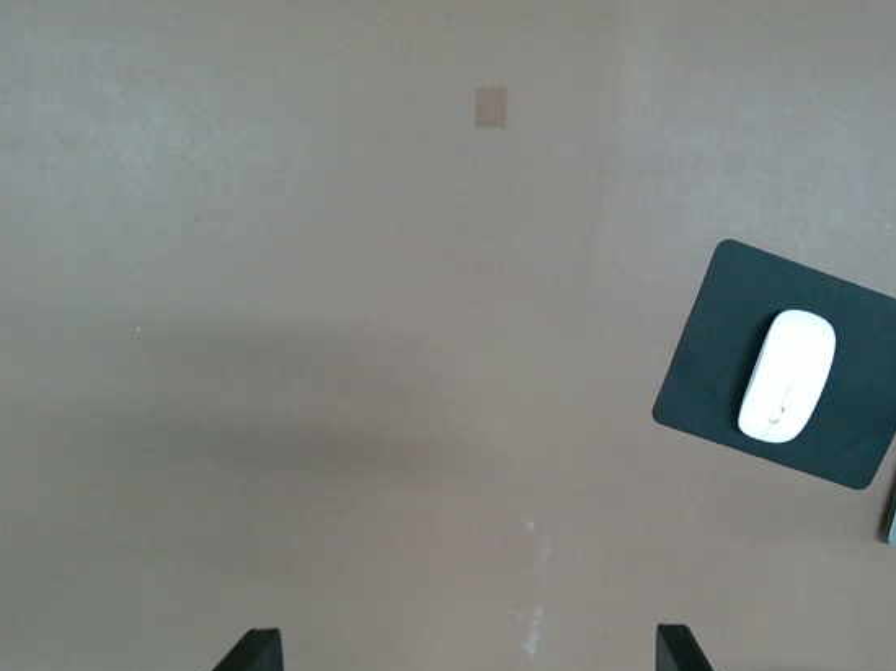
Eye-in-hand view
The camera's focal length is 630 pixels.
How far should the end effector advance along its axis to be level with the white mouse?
around 13.9 inches
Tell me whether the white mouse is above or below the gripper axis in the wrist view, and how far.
2.2 inches up
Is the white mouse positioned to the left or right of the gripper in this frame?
right
